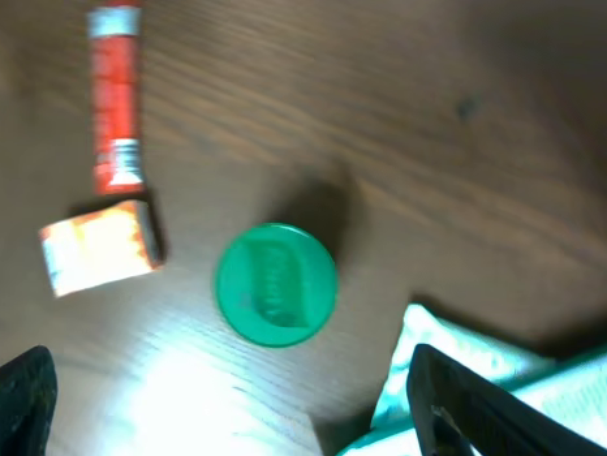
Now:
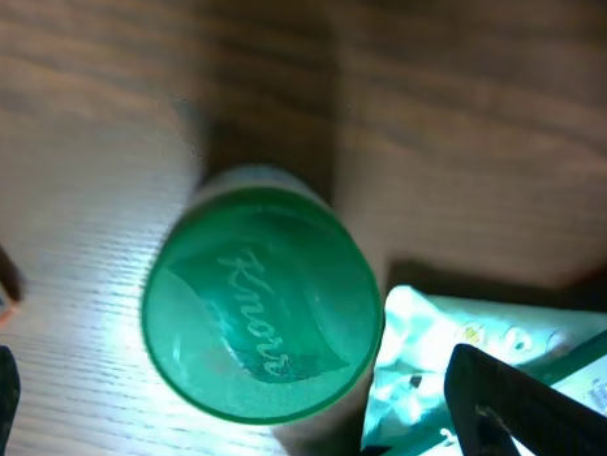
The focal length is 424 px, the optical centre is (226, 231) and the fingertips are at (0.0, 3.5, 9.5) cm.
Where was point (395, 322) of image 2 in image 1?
[409, 331]
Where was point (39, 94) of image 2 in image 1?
[218, 144]
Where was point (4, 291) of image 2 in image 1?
[158, 254]
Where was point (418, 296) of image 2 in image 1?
[427, 314]
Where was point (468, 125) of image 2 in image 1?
[474, 214]
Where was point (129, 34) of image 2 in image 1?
[280, 123]
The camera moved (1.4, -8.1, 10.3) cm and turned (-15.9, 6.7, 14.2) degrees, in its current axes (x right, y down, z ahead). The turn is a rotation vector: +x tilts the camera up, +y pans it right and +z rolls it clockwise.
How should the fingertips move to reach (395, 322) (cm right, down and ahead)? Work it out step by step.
Same point in image 1: (409, 331)
Lens distortion: small
With the camera's turn undone = (409, 331) rotated by (15.9, -6.7, -14.2) degrees = (355, 172)
Shift in y = 172 − 322 = -150 px
Pixels from centre = 172 − 231 = -59 px
Depth = (focal length × move down − pixels from centre × move ahead) ÷ shift = (424 × (-8.1) − (-59) × 10.3) ÷ (-150) = (-3434.4 − (-607.7)) ÷ (-150) = -2826.7 ÷ (-150) = 18.8 cm
Right of the camera = (x − centre x) × depth ÷ focal length = (395 − 226) × 18.8 ÷ 424 = 7.5 cm
Down from the camera = (y − centre y) × depth ÷ focal length = (322 − 231) × 18.8 ÷ 424 = 4.0 cm
From the fingertips = (right, down, depth) − fingertips = (7.5, 4.0, 18.8) − (0.0, 3.5, 9.5) = (7.5, 0.5, 9.3) cm
Would closing now pinch that exact spot? no
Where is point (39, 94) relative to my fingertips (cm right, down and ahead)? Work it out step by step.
Same point in image 1: (218, 144)
Lens distortion: small
With the camera's turn undone = (218, 144) rotated by (15.9, -6.7, -14.2) degrees = (125, 21)
Shift in x = 125 − 39 = 86 px
Pixels from centre = 125 − 226 = -101 px
Depth = (focal length × move right − pixels from centre × move ahead) ÷ shift = (424 × 1.4 − (-101) × 10.3) ÷ 86 = (593.6 − (-1040.3)) ÷ 86 = 1633.9 ÷ 86 = 19.0 cm
Right of the camera = (x − centre x) × depth ÷ focal length = (39 − 226) × 19.0 ÷ 424 = -8.4 cm
Down from the camera = (y − centre y) × depth ÷ focal length = (94 − 231) × 19.0 ÷ 424 = -6.1 cm
From the fingertips = (right, down, depth) − fingertips = (-8.4, -6.1, 19.0) − (0.0, 3.5, 9.5) = (-8.4, -9.6, 9.5) cm
Would closing now pinch that exact spot? no
